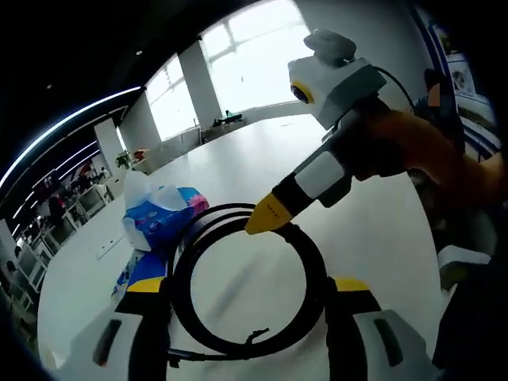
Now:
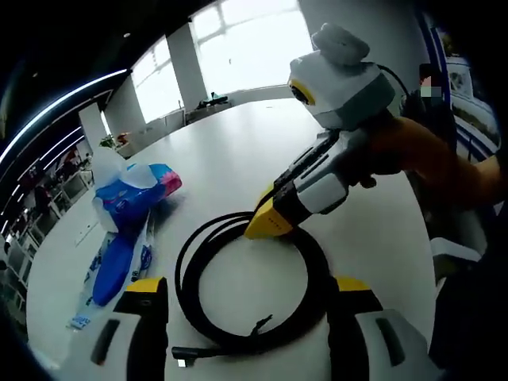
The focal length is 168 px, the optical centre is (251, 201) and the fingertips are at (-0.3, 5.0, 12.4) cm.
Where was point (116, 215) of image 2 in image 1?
[149, 236]
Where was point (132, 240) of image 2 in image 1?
[164, 259]
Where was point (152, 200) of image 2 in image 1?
[183, 222]
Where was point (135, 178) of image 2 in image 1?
[164, 200]
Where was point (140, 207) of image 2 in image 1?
[171, 228]
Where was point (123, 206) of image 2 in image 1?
[156, 227]
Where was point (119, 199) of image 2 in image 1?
[150, 220]
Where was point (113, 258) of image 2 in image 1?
[143, 275]
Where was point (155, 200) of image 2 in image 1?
[185, 222]
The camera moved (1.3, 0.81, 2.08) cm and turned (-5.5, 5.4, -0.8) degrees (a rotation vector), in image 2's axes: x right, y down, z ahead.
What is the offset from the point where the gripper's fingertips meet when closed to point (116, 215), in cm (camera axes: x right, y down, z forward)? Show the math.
Same point in image 1: (149, 236)
Lens distortion: too large to triangulate
Depth by eye: about 15.4 cm
Right of the camera: about -16.4 cm
Down from the camera: about 1.7 cm
From the fingertips = (right, down, depth) - fingertips = (-16.4, 1.7, 15.4) - (-0.3, 5.0, 12.4) = (-16.1, -3.3, 3.0) cm
If I closed now, would that point be between the fingertips? no
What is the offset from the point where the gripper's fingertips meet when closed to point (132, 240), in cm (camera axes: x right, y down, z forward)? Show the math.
Same point in image 1: (164, 259)
Lens distortion: too large to triangulate
Depth by eye: about 18.1 cm
Right of the camera: about -16.2 cm
Down from the camera: about 5.2 cm
From the fingertips = (right, down, depth) - fingertips = (-16.2, 5.2, 18.1) - (-0.3, 5.0, 12.4) = (-15.9, 0.2, 5.7) cm
If I closed now, would that point be between the fingertips? no
